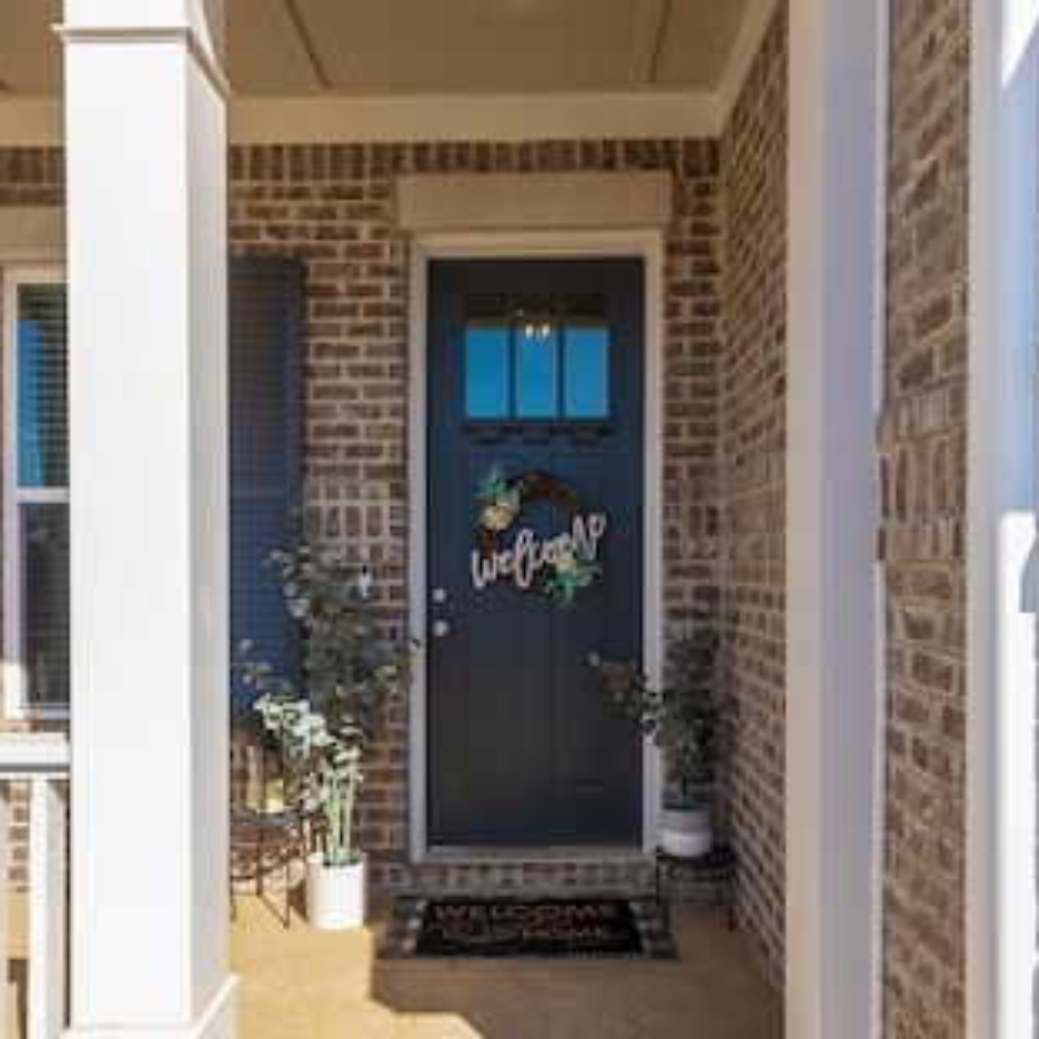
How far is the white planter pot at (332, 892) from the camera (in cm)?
377.0
